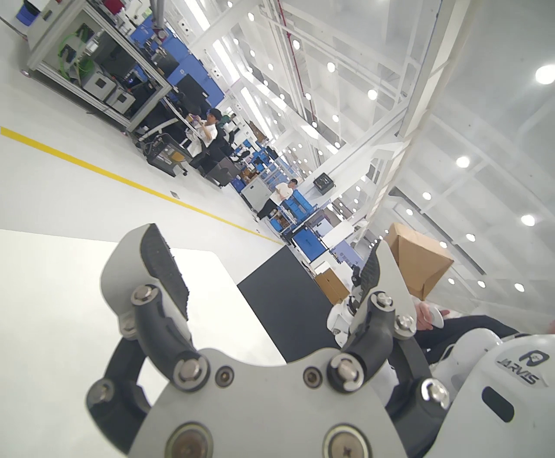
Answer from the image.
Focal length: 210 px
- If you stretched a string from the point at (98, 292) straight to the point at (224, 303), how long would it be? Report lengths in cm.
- That's roughly 41.9 centimetres.
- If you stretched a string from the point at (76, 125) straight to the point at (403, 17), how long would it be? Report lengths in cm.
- That's roughly 465.0 centimetres.
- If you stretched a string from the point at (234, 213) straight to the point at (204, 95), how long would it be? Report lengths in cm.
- That's roughly 235.2 centimetres.
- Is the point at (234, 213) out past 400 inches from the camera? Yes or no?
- no
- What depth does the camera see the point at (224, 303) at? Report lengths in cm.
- Depth: 77.1 centimetres.
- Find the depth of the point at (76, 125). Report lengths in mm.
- Approximately 1927 millimetres.
